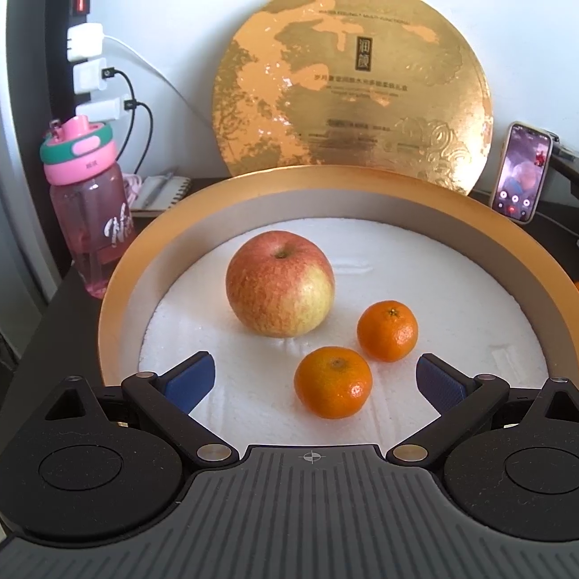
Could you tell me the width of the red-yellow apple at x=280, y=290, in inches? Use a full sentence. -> The red-yellow apple at x=280, y=290 measures 3.1 in across.
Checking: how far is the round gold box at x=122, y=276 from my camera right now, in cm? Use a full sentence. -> The distance from the camera to the round gold box at x=122, y=276 is 20.5 cm.
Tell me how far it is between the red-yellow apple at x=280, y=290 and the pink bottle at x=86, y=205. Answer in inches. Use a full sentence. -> distance from the red-yellow apple at x=280, y=290 to the pink bottle at x=86, y=205 is roughly 7.3 in
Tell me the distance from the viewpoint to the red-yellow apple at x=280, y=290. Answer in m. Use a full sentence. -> The red-yellow apple at x=280, y=290 appears at a camera distance of 0.213 m.
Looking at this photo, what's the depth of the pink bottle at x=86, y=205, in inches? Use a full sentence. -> From the viewpoint of this photo, the pink bottle at x=86, y=205 is 8.9 in away.
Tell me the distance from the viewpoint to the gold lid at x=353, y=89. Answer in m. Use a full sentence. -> The estimated depth of the gold lid at x=353, y=89 from the camera is 0.354 m.
